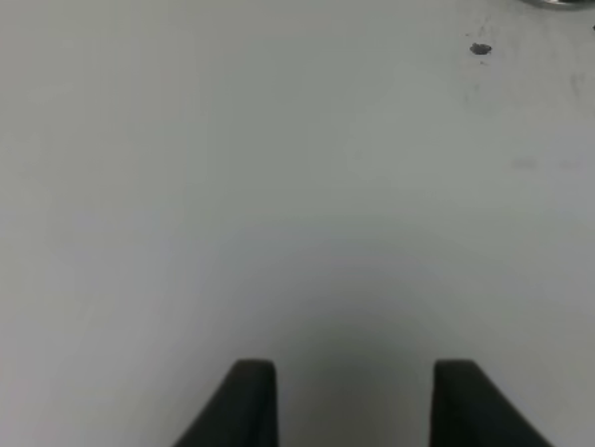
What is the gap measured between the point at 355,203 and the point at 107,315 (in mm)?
124

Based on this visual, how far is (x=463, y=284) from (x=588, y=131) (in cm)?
11.6

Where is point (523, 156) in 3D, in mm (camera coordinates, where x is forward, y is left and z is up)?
(403, -114, 34)

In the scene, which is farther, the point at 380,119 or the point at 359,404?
the point at 380,119

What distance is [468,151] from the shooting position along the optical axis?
1.330 ft

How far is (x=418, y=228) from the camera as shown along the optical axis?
38.1cm

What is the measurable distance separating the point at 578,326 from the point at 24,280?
9.62 inches

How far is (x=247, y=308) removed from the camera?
1.179 feet

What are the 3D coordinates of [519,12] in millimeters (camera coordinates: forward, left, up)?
(458, -128, 121)

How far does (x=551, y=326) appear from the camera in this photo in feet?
1.160

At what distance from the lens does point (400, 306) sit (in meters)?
0.360

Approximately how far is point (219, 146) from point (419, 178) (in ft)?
0.333

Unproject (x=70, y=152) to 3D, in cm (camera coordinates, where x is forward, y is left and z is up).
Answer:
(40.5, 11.2, 3.5)

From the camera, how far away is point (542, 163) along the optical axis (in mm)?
401

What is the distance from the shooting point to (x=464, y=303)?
0.360m

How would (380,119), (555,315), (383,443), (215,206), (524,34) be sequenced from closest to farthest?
(383,443), (555,315), (215,206), (380,119), (524,34)

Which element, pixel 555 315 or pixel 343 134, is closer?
pixel 555 315

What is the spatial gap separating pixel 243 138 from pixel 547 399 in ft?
0.624

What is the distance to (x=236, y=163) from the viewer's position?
15.82 inches

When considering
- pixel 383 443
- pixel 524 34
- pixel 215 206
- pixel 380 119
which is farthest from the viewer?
pixel 524 34

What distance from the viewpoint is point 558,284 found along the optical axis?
36.4cm

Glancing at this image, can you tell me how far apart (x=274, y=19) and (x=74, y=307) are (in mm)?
198

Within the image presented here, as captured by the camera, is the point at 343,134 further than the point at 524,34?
No
